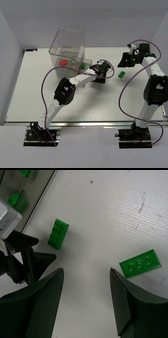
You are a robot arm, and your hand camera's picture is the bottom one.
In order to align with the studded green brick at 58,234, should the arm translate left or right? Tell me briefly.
Measured against the claw, the studded green brick at 58,234 lies left.

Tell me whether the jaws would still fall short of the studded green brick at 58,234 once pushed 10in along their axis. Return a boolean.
false

